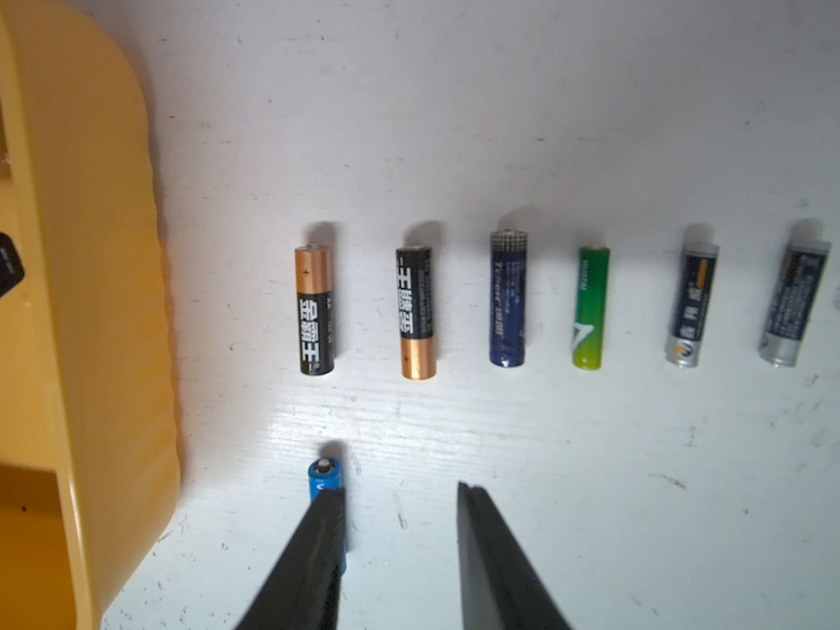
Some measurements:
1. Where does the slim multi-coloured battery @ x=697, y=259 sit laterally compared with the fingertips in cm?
Just about 10.4 cm right.
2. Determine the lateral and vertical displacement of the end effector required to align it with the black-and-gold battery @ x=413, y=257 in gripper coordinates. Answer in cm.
Aligning the claw with the black-and-gold battery @ x=413, y=257 in the gripper's own frame takes 0.6 cm right and 2.8 cm up.
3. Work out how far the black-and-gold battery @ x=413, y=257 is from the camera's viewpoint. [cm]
Estimated at 14.8 cm.
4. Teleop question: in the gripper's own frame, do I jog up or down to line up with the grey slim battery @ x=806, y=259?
For pointing at the grey slim battery @ x=806, y=259, the required vertical shift in the gripper's frame is up.
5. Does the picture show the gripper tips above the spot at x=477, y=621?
Yep.
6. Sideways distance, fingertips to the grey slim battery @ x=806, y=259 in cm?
About 13.8 cm right.
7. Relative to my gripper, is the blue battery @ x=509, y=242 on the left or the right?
I'm going with right.
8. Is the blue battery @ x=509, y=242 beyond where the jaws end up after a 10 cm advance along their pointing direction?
nope
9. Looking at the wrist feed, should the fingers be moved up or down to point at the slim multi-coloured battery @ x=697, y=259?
It has to go up to point at the slim multi-coloured battery @ x=697, y=259.
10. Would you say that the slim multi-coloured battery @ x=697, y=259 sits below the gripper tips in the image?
Nope.
